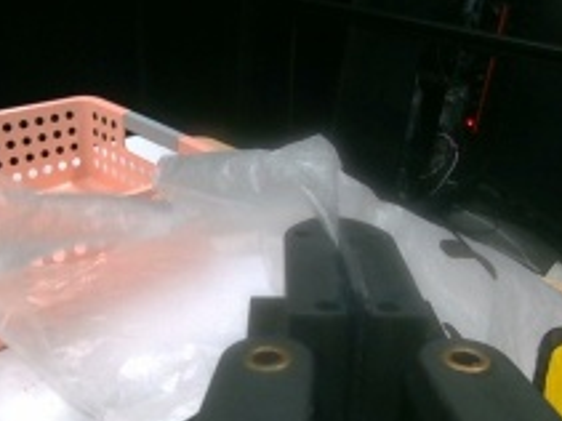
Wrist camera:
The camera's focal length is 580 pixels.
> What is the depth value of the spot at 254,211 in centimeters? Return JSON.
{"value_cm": 16.3}
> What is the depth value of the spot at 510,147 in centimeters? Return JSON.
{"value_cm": 196.4}
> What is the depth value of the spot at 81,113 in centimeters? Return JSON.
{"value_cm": 56.1}
